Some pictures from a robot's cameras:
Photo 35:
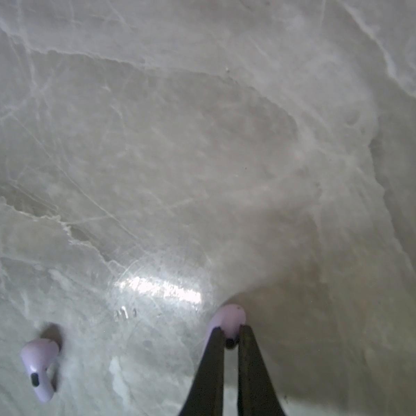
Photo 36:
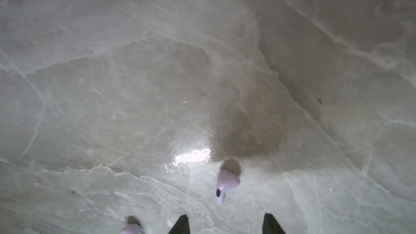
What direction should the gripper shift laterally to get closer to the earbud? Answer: Left.
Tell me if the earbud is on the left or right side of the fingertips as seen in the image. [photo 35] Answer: Left.
